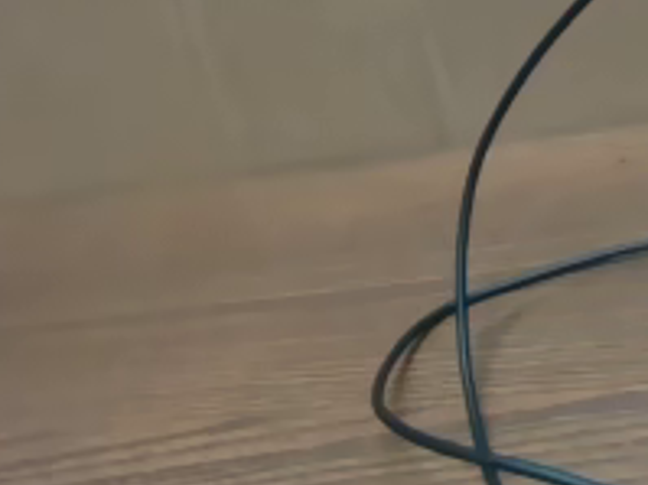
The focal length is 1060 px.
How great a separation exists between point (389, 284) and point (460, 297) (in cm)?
5.6

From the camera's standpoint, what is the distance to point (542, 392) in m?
0.417

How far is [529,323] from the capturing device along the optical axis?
1.514 ft

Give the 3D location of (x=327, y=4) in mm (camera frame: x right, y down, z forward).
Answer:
(4, -144, 641)

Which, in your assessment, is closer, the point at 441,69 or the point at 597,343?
the point at 597,343

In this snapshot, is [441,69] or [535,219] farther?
[441,69]

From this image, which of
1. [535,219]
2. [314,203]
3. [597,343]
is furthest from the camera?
[314,203]

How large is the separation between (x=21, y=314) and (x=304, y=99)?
20.7 cm

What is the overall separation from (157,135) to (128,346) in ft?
0.701

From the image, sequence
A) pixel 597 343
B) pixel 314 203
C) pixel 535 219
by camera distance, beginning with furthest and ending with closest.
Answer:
pixel 314 203
pixel 535 219
pixel 597 343

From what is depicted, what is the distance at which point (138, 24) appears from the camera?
27.02 inches

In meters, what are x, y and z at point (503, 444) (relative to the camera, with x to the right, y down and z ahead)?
(0.068, 0.076, 0.397)

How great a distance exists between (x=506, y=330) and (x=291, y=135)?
272mm

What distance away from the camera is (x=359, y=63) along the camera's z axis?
2.140 ft

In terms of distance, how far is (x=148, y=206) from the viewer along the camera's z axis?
708mm

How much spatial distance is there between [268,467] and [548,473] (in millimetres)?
116

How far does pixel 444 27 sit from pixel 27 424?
0.312 m

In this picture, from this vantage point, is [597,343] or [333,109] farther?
[333,109]

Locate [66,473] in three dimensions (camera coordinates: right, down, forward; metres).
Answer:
(-0.103, 0.095, 0.467)

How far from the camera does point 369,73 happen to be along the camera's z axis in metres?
0.653

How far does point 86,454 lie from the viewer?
0.475 meters

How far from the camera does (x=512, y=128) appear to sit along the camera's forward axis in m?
0.638

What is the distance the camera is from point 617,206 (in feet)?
1.742
